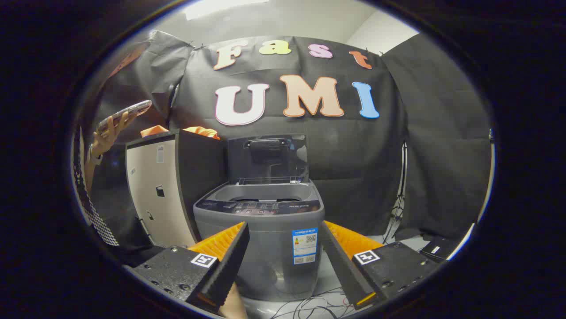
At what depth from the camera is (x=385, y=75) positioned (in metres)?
0.78

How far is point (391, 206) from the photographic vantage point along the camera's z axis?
2.841 ft

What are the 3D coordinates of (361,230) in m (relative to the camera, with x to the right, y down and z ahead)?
(0.534, 0.528, 0.836)

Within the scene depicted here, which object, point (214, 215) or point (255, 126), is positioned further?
point (255, 126)

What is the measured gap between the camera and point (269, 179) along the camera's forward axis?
0.69m

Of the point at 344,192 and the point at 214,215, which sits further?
the point at 344,192

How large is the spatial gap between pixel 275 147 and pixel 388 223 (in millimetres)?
1108

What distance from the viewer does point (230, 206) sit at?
392 mm

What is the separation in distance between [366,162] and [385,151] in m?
0.19

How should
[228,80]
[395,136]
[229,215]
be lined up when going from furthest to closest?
[395,136] > [228,80] > [229,215]

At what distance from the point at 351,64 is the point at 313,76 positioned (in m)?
0.41

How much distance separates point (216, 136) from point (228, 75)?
18.26 inches

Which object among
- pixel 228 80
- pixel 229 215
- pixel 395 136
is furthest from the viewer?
pixel 395 136

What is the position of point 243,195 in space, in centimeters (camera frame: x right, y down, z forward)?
(-19.5, 15.7, 63.3)

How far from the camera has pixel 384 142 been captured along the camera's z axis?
2.560ft

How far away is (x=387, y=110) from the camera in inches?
30.54

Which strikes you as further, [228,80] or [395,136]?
[395,136]

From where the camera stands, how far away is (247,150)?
2.208 ft

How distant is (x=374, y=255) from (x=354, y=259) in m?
0.01

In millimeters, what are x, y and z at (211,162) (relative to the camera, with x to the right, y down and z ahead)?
(-309, -14, 545)

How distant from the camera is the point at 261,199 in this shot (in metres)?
0.64

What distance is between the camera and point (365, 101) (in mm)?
747

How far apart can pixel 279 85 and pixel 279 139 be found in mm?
351
